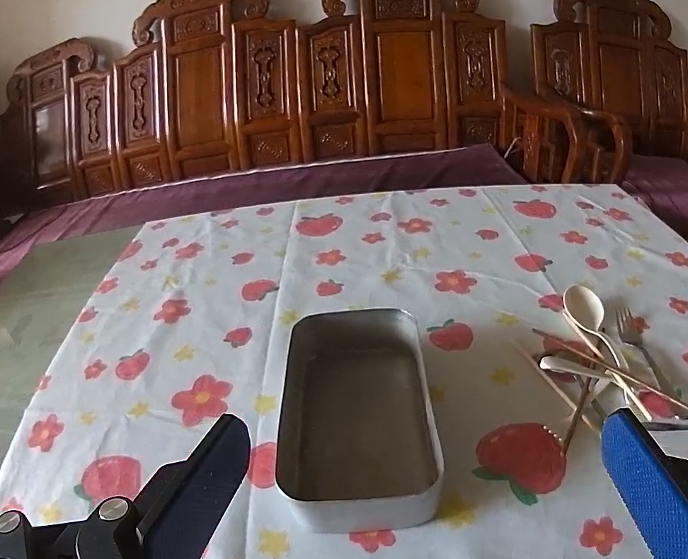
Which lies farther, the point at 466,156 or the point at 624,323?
the point at 466,156

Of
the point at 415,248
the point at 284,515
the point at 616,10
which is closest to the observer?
the point at 284,515

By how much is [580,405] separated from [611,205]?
538 mm

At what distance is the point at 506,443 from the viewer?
1.121ft

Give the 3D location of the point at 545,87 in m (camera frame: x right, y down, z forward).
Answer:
(0.673, -0.684, 1.296)

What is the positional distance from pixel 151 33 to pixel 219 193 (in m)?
0.722

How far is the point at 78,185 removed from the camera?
58.13 inches

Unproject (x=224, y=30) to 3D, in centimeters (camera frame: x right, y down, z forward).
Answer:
(-44.7, -84.3, 128.3)

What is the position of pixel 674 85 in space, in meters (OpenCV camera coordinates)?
(1.251, -0.795, 1.218)

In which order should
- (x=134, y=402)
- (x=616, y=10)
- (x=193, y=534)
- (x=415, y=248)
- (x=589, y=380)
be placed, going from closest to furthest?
(x=193, y=534), (x=589, y=380), (x=134, y=402), (x=415, y=248), (x=616, y=10)

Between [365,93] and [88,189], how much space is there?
1.116 meters

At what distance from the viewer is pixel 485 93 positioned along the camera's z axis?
4.344 feet

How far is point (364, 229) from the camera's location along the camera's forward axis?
70.6 cm

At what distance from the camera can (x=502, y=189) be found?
2.635 ft

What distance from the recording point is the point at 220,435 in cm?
10.2

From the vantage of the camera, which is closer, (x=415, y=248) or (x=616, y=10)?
(x=415, y=248)

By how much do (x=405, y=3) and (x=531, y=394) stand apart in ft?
4.393

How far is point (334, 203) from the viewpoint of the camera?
2.652ft

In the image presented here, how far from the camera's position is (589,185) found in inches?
31.59

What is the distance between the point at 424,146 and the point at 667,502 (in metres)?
1.438

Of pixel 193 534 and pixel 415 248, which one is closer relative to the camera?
pixel 193 534

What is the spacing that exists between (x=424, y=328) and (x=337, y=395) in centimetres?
13.5

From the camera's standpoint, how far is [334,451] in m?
0.362
